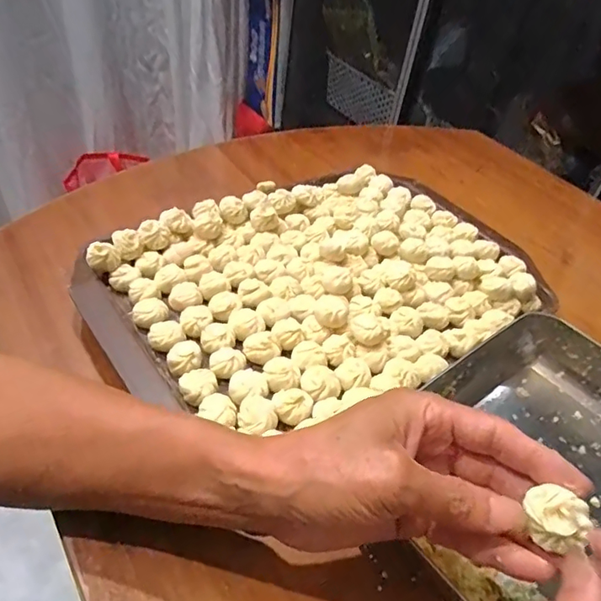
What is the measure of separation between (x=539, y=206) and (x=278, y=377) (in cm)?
50.2

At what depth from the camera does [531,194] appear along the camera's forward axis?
0.70 m

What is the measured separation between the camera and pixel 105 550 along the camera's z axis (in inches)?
11.88

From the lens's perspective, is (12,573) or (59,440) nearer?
(59,440)

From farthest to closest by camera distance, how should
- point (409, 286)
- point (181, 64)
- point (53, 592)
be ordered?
point (181, 64) → point (53, 592) → point (409, 286)

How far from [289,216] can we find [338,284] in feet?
0.42

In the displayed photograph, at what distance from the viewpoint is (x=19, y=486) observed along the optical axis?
0.28 metres

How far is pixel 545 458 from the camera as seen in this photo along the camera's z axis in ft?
0.79

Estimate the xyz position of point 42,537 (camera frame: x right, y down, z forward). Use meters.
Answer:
(-0.545, 0.500, 1.063)

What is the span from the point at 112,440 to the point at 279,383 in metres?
0.14

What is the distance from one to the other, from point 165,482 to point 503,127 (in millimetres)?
1009

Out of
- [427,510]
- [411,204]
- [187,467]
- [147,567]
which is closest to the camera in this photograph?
[427,510]

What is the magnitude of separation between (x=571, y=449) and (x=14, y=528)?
111.5 cm

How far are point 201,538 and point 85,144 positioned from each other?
4.608 feet

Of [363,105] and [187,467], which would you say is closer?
[187,467]

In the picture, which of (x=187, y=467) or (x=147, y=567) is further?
(x=147, y=567)

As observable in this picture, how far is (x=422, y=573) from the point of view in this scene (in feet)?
1.03

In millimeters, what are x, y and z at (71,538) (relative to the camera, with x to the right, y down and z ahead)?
(-140, 145, 307)

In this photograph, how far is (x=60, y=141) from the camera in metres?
1.39

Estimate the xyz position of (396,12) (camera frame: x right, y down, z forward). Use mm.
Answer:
(218, -656, 1147)

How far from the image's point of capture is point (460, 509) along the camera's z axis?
0.23m

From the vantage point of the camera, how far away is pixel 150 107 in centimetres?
151.9

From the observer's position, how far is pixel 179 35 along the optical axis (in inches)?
56.71
